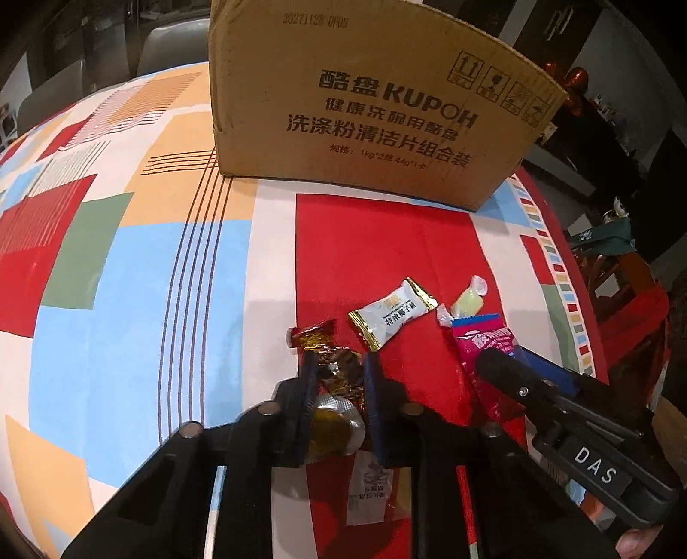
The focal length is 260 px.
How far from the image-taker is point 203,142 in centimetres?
19.8

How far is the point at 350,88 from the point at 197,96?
0.27 m

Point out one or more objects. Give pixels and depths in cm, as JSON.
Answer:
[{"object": "white-labelled wrapper", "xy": [374, 486], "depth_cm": 10.7}, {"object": "patchwork cloth", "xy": [129, 258], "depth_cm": 13.7}, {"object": "brown cardboard box", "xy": [365, 99], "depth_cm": 12.6}, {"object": "gold-and-red foil candy", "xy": [333, 374], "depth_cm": 12.2}, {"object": "small foil-lidded cup", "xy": [335, 426], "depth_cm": 11.4}]

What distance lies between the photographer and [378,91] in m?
0.12

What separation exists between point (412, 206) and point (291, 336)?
145 millimetres

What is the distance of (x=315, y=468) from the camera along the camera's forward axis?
11.3 cm

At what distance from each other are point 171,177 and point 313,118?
5.14 inches

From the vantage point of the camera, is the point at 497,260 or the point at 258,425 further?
the point at 497,260

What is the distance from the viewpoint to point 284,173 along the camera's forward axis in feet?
0.60

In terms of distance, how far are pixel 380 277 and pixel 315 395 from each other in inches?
3.79

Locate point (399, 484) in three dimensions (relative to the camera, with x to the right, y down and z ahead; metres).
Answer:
(0.031, 0.100, 0.109)

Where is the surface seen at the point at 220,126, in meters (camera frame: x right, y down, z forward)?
(-0.079, -0.109, 0.136)

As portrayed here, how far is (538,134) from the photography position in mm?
128

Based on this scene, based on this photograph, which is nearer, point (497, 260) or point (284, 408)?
point (284, 408)

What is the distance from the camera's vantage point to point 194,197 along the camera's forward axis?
0.553 ft

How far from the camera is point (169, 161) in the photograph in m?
0.18

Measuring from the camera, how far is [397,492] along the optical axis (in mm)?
107
